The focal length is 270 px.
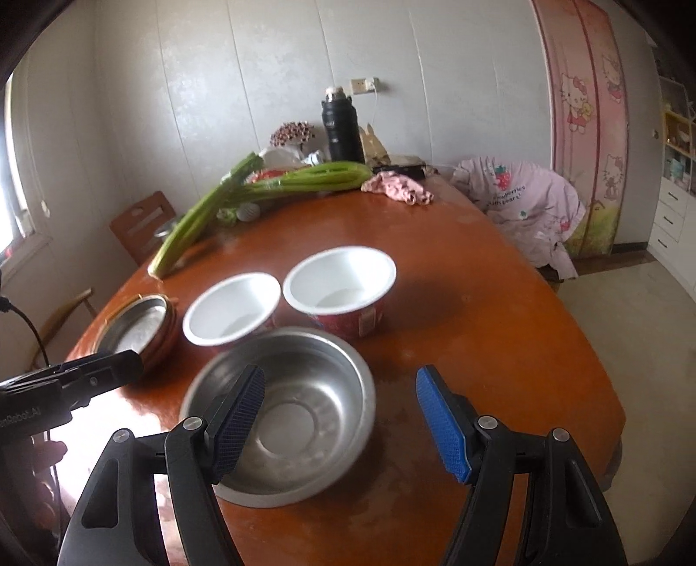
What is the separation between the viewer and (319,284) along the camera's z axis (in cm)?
29.9

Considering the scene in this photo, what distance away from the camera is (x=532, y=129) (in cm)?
92.9

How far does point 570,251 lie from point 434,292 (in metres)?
1.029

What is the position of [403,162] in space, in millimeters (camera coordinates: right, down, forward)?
(219, -493, 869)

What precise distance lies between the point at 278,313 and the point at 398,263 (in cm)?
17.0

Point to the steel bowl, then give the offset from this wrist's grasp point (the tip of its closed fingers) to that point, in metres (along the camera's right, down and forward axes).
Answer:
(283, 414), offset (-0.050, 0.059, 0.074)

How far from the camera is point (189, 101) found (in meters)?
0.872

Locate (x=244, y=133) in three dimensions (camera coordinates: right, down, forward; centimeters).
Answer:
(-45.7, -76.3, 101.6)

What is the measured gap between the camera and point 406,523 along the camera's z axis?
0.122 m

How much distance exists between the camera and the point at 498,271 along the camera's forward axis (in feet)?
0.997

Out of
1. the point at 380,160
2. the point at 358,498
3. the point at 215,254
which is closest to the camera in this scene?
the point at 358,498

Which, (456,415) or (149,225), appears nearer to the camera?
(456,415)

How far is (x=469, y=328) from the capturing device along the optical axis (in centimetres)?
24.3

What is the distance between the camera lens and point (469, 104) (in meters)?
0.908

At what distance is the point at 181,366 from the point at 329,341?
0.197 m

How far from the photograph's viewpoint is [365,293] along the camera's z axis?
30.1cm

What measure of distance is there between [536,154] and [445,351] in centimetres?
148.0

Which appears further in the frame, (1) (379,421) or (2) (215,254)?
(2) (215,254)
